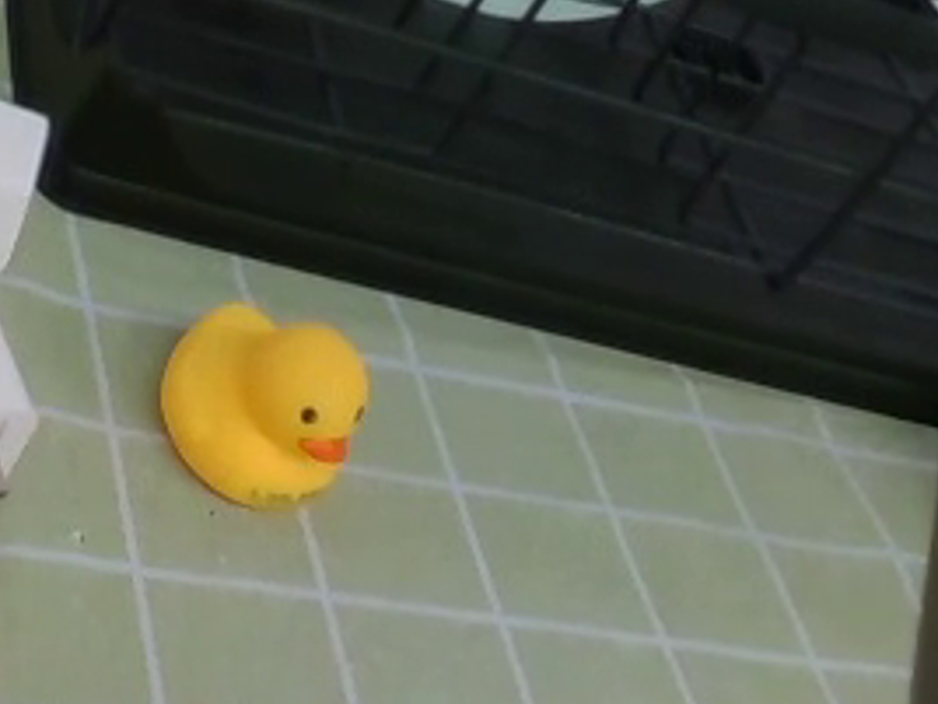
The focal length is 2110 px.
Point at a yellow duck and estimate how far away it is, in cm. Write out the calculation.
Location: (260, 397)
Edges: (234, 498), (282, 326)
Apparent size = √((282 - 234)² + (498 - 326)²) = 179 px
Physical size ≈ 4.1 cm
Distance = focal length × physical size / apparent size = 2110 × 4.1 / 179 = 48.3 cm
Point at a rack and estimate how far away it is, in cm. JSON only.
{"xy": [782, 169], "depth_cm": 73.6}
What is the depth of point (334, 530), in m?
0.51
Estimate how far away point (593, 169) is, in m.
0.68
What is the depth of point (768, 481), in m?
0.60
